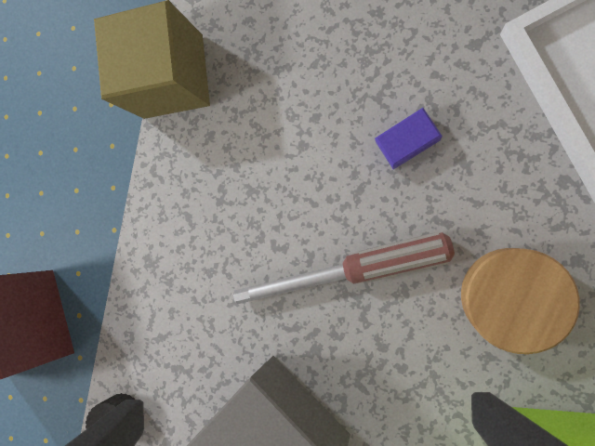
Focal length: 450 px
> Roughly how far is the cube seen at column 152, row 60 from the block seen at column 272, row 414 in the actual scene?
7.5 inches.
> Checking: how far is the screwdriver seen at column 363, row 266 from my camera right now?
9.4 inches.
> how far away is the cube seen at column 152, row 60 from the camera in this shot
9.4 inches.
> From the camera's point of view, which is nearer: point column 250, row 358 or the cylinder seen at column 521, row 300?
The cylinder seen at column 521, row 300.
